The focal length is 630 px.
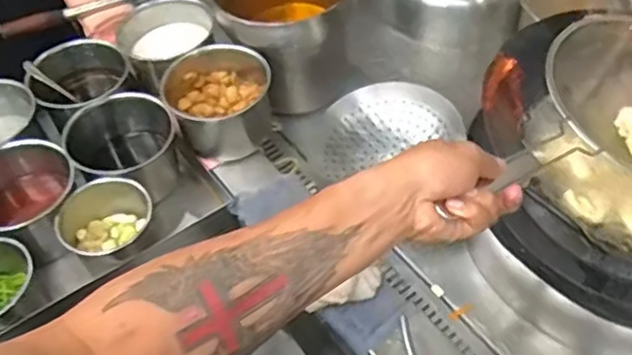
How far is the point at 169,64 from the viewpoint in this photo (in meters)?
0.950

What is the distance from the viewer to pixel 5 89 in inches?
38.48

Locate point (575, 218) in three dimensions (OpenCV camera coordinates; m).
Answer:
(0.311, 0.049, 0.754)

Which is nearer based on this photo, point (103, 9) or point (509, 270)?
point (509, 270)

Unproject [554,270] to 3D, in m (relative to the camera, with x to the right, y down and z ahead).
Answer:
(0.285, 0.111, 0.754)

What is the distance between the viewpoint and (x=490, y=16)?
115.7cm

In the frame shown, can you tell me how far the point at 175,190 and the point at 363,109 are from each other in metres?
0.314

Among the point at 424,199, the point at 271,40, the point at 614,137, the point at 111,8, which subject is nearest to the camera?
the point at 424,199

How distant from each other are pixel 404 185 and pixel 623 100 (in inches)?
18.19

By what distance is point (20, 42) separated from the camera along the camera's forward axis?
114.2cm

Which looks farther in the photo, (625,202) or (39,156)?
(39,156)

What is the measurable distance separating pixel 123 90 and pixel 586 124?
26.18 inches

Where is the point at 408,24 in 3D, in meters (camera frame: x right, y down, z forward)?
(0.178, -0.293, 1.209)

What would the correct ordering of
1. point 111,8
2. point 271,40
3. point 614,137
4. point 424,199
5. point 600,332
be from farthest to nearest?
point 111,8 → point 271,40 → point 600,332 → point 614,137 → point 424,199

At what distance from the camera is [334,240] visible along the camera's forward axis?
44.3 cm

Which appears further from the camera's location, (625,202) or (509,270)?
(509,270)

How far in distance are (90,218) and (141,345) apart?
0.534 metres

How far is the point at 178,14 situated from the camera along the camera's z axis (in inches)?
41.68

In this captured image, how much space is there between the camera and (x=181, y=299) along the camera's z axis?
398 millimetres

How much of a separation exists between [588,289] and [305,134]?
18.89 inches

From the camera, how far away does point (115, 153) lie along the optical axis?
3.332ft

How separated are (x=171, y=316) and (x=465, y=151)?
0.247 metres

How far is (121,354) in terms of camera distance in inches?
15.14
